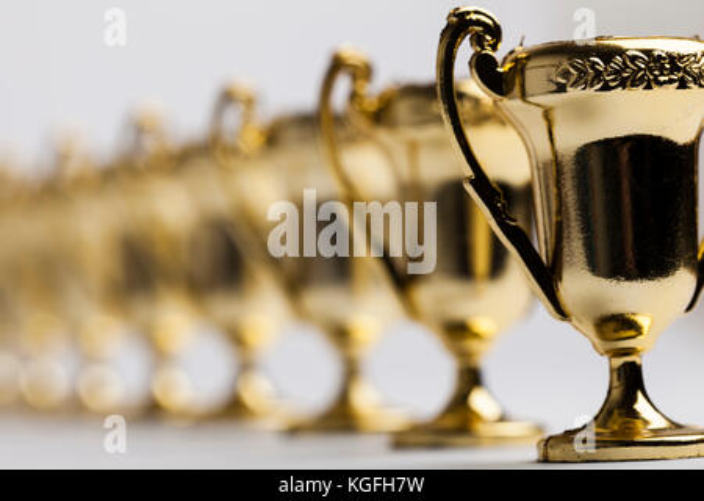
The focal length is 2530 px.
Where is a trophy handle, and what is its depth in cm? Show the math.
Location: (477, 177)
Endpoints: (452, 11), (553, 315)
Size in the image = √((553 − 452)² + (315 − 11)²) = 320 px
True size ≈ 7.2 cm
Distance = focal length × true size / size in the image = 2530 × 7.2 / 320 = 56.9 cm
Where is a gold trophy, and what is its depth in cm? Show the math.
Location: (459, 235)
Endpoints: (359, 54), (496, 442)
Size in the image = √((496 − 359)² + (442 − 54)²) = 411 px
True size ≈ 10.5 cm
Distance = focal length × true size / size in the image = 2530 × 10.5 / 411 = 64.6 cm
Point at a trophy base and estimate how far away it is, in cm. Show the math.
Location: (470, 436)
Endpoints: (393, 439), (542, 431)
Size in the image = √((542 − 393)² + (439 − 431)²) = 149 px
True size ≈ 3.8 cm
Distance = focal length × true size / size in the image = 2530 × 3.8 / 149 = 64.5 cm
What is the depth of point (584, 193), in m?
0.56
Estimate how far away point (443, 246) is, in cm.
64.2
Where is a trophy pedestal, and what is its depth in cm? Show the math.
Location: (468, 421)
Endpoints: (393, 437), (538, 426)
Size in the image = √((538 − 393)² + (437 − 426)²) = 145 px
True size ≈ 3.7 cm
Distance = focal length × true size / size in the image = 2530 × 3.7 / 145 = 64.6 cm
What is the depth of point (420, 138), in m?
0.65
